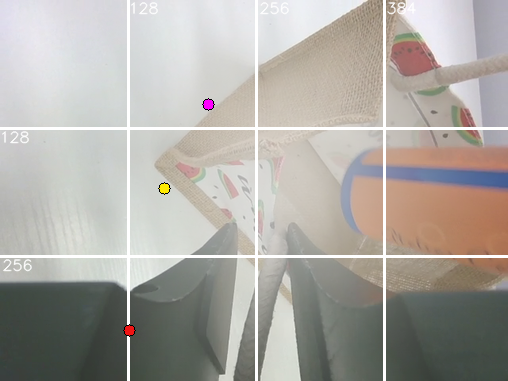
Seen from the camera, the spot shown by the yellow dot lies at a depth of 25.4cm.
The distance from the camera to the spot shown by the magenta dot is 27.0cm.
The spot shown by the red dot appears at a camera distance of 4.2cm.
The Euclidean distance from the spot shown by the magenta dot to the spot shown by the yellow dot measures 8.2cm.
